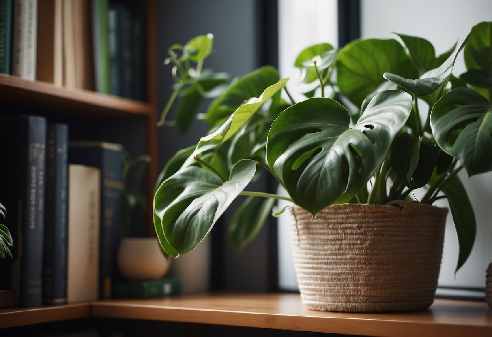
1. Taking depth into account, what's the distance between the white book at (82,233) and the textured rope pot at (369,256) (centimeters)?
42.7 centimeters
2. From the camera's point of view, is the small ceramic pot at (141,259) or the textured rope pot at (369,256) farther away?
the small ceramic pot
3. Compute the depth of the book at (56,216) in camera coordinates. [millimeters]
1102 millimeters
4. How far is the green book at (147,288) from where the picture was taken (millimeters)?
1164 millimeters
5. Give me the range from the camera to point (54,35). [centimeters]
115.3 centimeters
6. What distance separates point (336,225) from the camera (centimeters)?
95.2 centimeters
